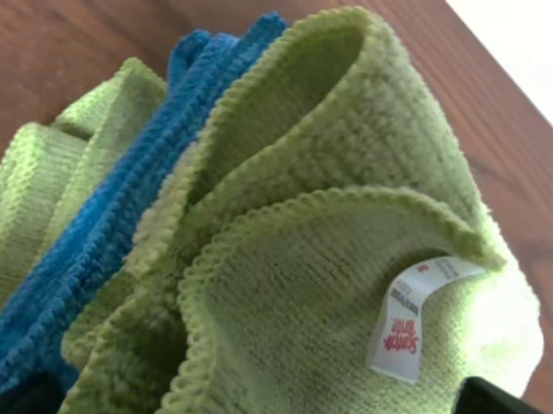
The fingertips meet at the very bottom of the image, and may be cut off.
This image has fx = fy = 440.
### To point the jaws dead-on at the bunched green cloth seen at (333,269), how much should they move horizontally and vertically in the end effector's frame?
1.8 cm to the right; 2.5 cm up

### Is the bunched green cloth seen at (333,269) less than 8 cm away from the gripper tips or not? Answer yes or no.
Yes

